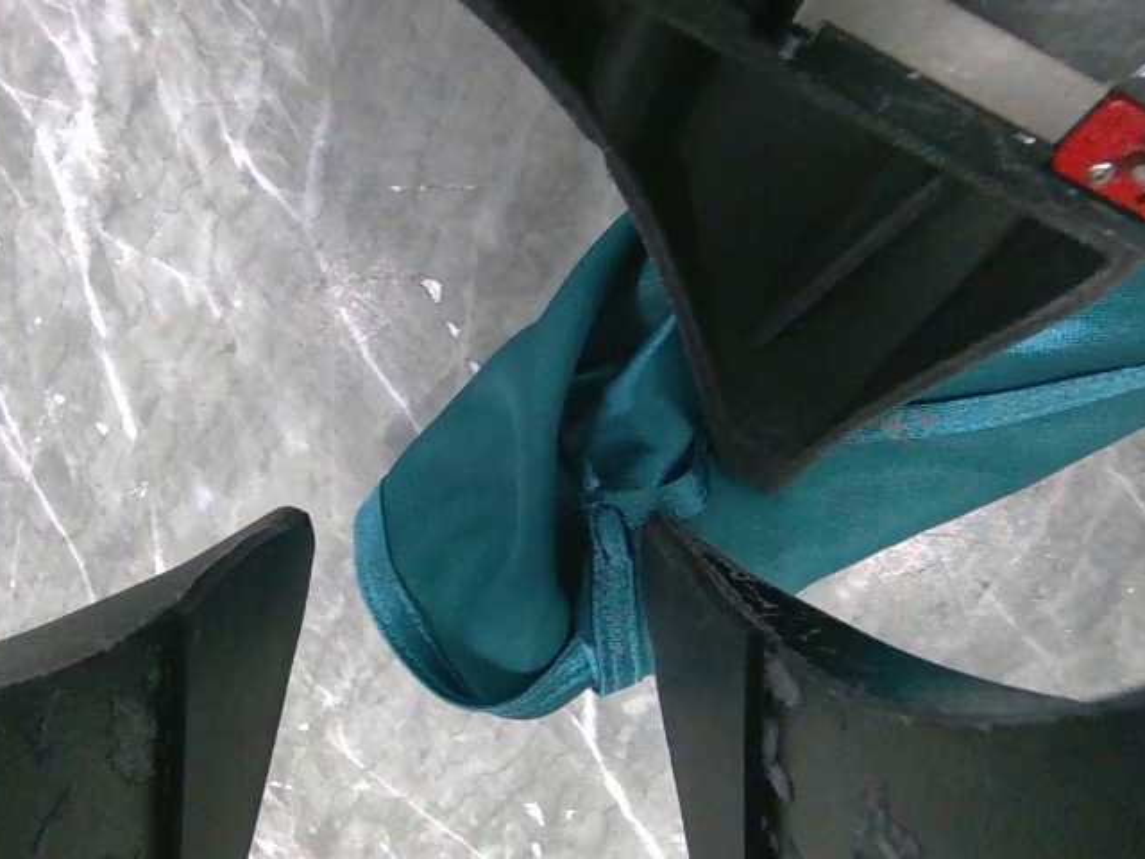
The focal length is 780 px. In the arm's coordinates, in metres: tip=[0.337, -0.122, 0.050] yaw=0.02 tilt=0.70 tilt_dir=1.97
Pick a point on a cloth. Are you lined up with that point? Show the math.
Cloth: at (508, 509)
Going straight down, the gripper lands at: (485, 512)
Error right in the picture ≈ 0.005 m
Error up in the picture ≈ 0.001 m
Picture right, in the arm's axes = (cos(yaw), sin(yaw)) = (cos(0.02), sin(0.02)) = (1.000, 0.020)
Picture up, in the arm's axes = (-sin(yaw), cos(yaw)) = (-0.020, 1.000)
Move = error right * picture right + error up * picture up = 0.005 * (1.000, 0.020) + 0.001 * (-0.020, 1.000) = (0.005, 0.001) m
New position = tip + move = (0.337, -0.122) + (0.005, 0.001) = (0.342, -0.121) m
Distance to move = sqrt(0.005^2 + 0.001^2) = 0.005 m
Lined up (within 0.02 m)? 0.005 < 0.02, so yes
